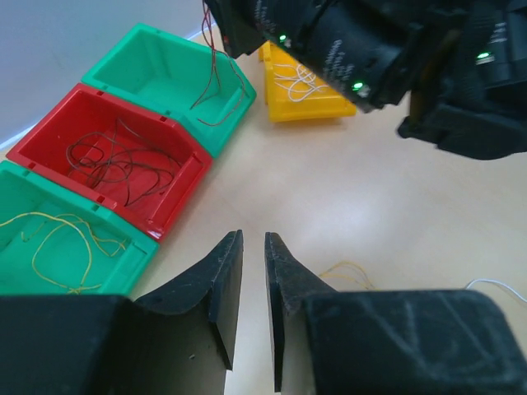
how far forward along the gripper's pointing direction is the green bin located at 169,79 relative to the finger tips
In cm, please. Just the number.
36.1
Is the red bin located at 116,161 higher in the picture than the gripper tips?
yes
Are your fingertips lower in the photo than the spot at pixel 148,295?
no
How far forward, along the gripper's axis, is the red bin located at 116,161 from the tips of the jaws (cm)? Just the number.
22.4
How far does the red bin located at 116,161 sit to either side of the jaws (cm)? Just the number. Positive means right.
-18.8
